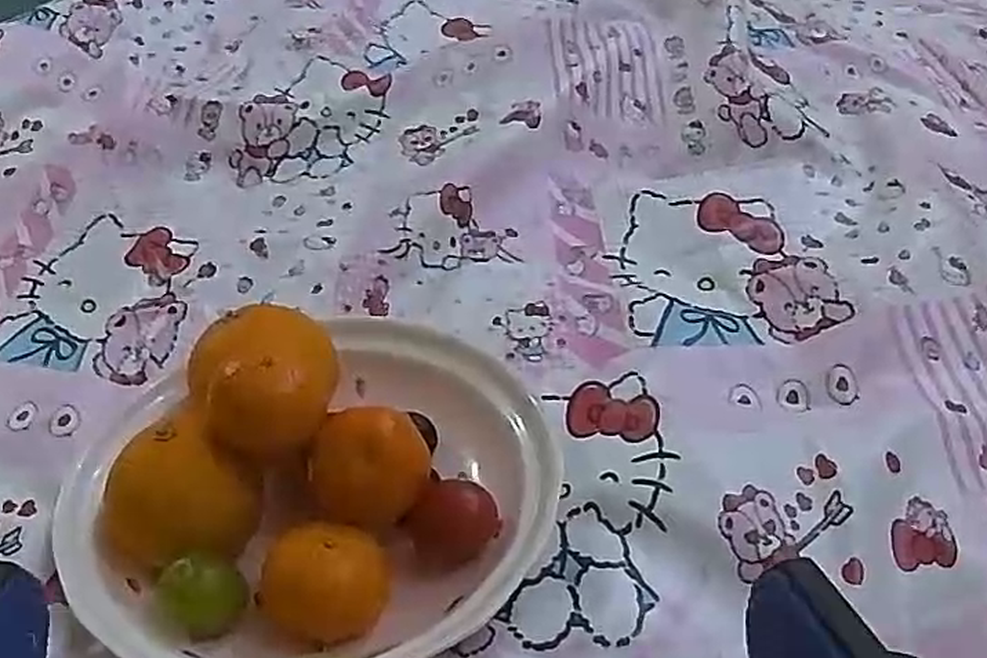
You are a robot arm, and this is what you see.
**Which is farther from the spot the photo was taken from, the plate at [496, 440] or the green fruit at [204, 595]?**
The plate.

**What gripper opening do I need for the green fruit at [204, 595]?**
3.1 cm.

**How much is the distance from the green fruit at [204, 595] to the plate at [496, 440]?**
13.0 cm.

